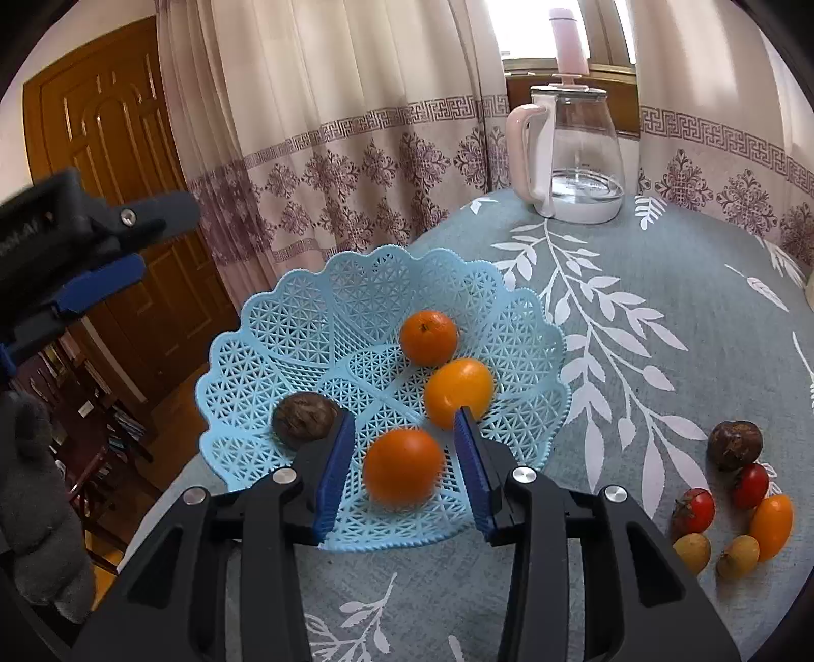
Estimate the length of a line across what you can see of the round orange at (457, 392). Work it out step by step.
Physical size ~ 4.1 cm
Edge pixels: (424, 404), (493, 380)
Size in the image = sqrt((493 - 424)**2 + (404 - 380)**2) = 73 px
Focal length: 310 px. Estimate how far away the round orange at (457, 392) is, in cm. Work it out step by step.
Depth = focal length * physical size / size in the image = 310 * 4.1 / 73 = 17.4 cm
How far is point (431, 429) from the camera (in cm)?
18.5
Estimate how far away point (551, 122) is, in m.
0.288
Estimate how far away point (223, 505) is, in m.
0.066
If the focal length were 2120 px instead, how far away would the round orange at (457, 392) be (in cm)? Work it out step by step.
Depth = focal length * physical size / size in the image = 2120 * 4.1 / 73 = 119.1 cm
